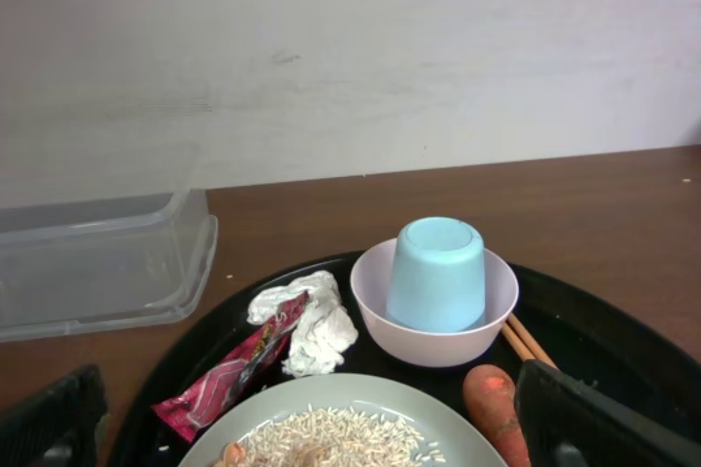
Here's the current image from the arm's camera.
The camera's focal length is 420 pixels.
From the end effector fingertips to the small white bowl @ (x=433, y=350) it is 8.2 inches.
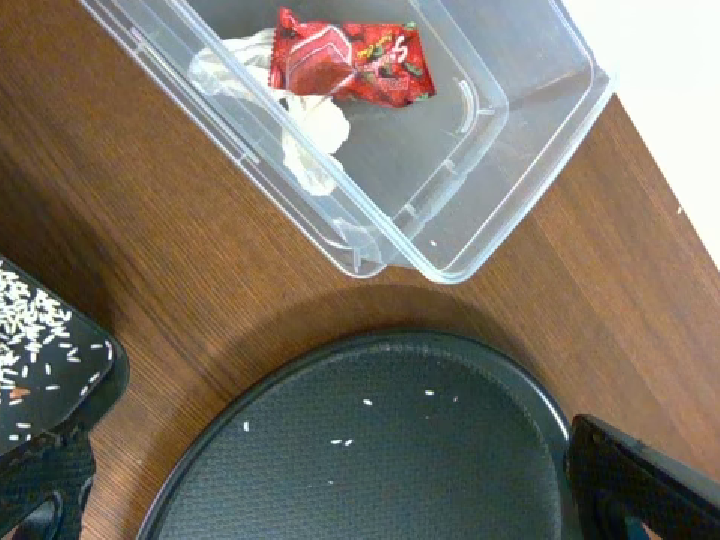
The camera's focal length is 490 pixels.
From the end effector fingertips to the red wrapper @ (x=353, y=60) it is 10.6 inches.
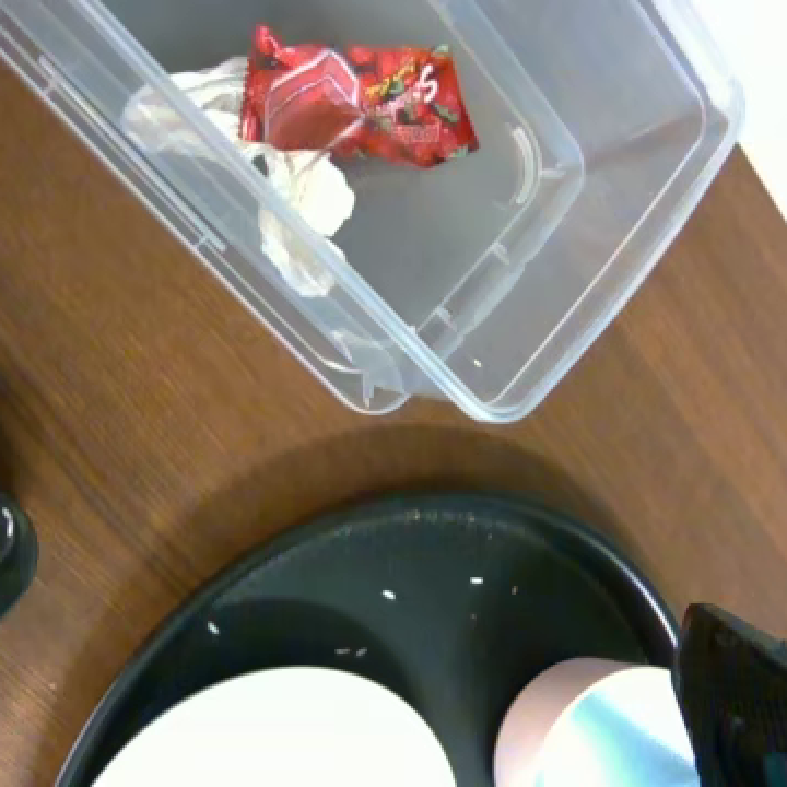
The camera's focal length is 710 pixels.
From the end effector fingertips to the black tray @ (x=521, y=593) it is 12.0 inches.
